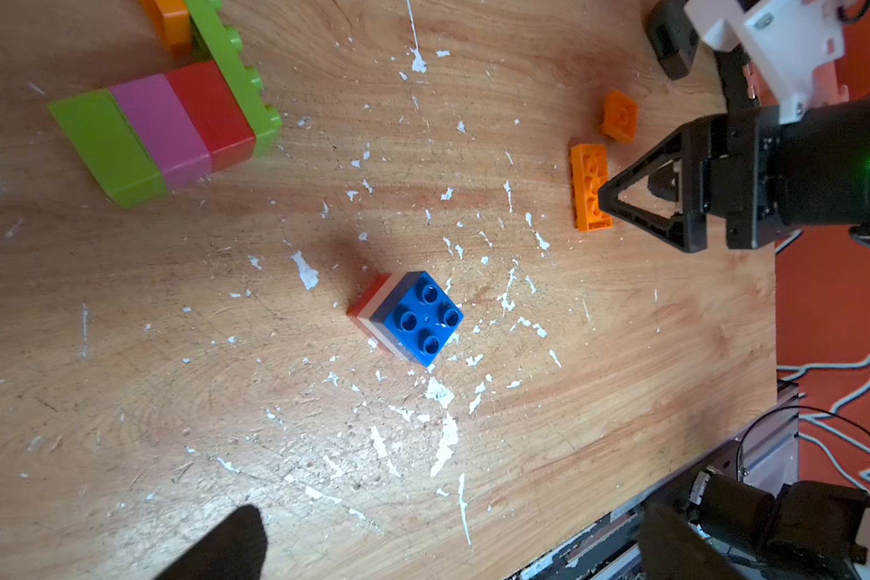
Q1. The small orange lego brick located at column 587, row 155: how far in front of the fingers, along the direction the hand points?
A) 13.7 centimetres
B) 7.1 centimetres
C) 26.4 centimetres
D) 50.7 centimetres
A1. C) 26.4 centimetres

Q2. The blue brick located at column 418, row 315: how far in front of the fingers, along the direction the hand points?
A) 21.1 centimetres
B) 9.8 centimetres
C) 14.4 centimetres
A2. B) 9.8 centimetres

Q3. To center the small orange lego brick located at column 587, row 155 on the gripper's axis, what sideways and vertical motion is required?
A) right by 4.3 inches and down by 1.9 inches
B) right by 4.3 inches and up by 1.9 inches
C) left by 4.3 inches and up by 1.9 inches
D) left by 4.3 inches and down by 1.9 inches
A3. B) right by 4.3 inches and up by 1.9 inches

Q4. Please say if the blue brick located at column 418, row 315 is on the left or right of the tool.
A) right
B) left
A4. B) left

